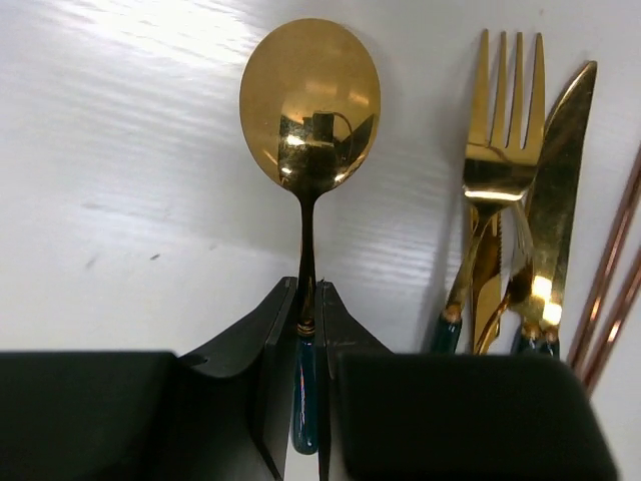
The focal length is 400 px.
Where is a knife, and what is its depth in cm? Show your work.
Pixel: (551, 202)
Opposite edges: (527, 203), (574, 209)
Apparent size = sqrt((574 - 527)^2 + (209 - 203)^2) = 47 px
Real size: about 2.0 cm
Distance = focal length * real size / apparent size = 400 * 2.0 / 47 = 17.0 cm
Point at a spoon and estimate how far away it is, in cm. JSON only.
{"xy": [310, 89], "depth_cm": 11.0}
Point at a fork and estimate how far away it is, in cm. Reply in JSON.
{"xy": [499, 169], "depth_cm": 13.2}
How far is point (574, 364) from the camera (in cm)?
20.2
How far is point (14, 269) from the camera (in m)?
0.159
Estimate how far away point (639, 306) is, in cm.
18.9
